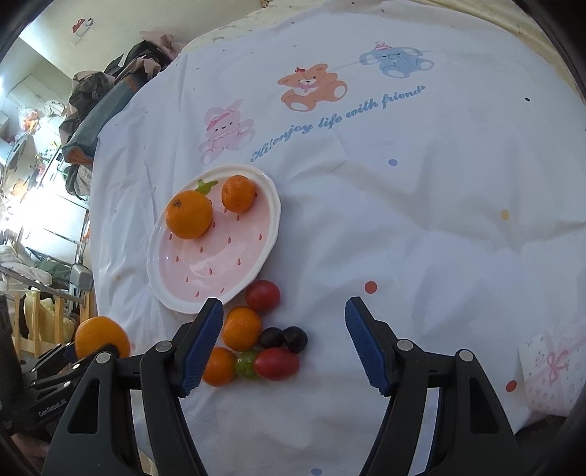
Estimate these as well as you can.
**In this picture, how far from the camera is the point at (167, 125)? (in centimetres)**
Somewhere near 42.1 cm.

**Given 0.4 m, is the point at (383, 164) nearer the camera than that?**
Yes

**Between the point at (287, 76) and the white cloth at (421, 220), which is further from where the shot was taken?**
The farther one is the point at (287, 76).

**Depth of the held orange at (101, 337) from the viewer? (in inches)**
5.7 in from the camera.

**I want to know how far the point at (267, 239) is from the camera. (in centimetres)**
It's about 22.4 cm away.

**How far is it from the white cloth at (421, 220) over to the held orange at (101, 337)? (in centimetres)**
It comes to 31.7 cm.

